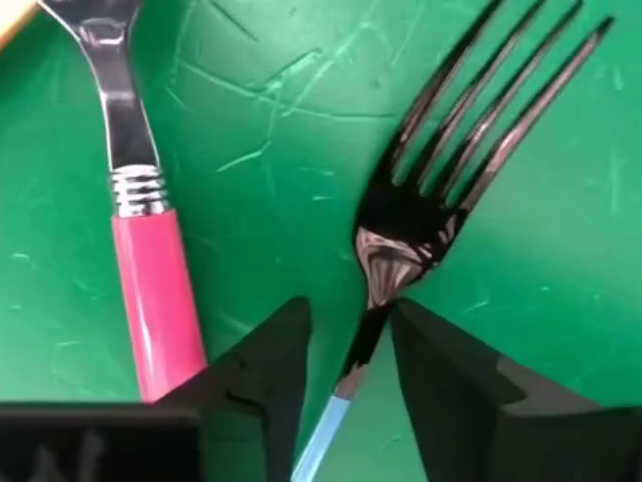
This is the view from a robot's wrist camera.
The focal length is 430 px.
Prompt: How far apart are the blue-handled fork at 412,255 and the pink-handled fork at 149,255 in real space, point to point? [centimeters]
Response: 5.7 cm

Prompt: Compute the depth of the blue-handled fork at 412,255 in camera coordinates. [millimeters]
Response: Depth: 102 mm.

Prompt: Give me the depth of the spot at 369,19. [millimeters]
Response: Depth: 93 mm.

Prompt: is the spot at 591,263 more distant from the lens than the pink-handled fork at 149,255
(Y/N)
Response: Y

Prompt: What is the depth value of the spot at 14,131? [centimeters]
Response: 9.2 cm, roughly.

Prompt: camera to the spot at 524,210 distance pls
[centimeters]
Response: It's about 10.7 cm away.

